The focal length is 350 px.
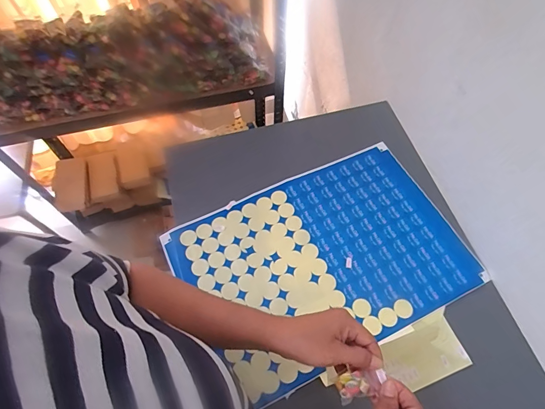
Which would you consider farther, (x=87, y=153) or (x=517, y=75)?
(x=87, y=153)

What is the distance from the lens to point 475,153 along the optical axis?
0.568m

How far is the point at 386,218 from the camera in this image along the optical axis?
2.052 ft

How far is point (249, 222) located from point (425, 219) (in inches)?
12.53

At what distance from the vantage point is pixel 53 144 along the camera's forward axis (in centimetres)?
138.4

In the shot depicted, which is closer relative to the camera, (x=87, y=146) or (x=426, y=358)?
(x=426, y=358)

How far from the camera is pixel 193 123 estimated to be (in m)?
1.487

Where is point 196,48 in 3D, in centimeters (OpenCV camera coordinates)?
(-21.1, -43.3, 97.3)

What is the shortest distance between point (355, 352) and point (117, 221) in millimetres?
1292

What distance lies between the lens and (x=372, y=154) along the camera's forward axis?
2.299ft

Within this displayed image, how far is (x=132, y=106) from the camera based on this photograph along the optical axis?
3.291ft

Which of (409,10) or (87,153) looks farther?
(87,153)

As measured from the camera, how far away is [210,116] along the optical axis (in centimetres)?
147.7

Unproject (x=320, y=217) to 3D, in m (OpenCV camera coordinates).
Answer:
(0.086, 0.024, 0.628)

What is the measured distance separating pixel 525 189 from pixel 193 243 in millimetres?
538

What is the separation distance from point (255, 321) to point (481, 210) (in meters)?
0.429

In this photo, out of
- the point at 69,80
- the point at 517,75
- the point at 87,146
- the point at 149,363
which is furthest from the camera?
the point at 87,146

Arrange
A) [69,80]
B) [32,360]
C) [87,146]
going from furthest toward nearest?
[87,146], [69,80], [32,360]

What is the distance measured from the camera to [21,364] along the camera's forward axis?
0.188m

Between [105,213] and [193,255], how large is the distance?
97.8cm

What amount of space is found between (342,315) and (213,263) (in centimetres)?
27.1

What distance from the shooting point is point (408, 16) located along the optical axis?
62.7cm

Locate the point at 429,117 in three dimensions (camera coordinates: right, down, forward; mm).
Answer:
(290, -161, 641)
